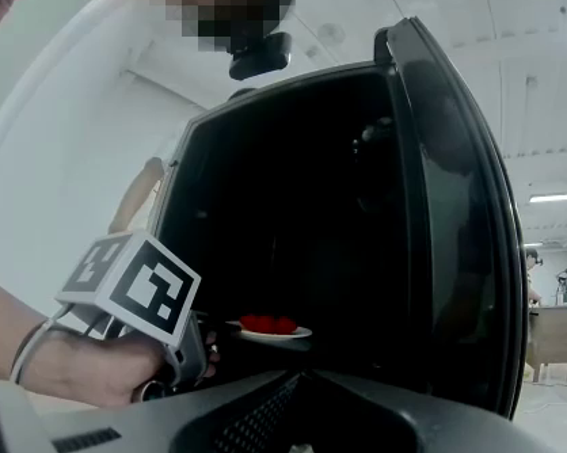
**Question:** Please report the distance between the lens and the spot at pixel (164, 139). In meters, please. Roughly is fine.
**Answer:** 1.83 meters

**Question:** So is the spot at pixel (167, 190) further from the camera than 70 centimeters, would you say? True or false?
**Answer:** false

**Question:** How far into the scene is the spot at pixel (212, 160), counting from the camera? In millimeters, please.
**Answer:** 349 millimeters

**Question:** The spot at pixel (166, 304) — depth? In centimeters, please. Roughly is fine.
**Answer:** 12 centimeters

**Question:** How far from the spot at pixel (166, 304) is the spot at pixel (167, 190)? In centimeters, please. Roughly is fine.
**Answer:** 24 centimeters

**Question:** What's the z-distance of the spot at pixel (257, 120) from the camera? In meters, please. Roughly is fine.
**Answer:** 0.30 meters

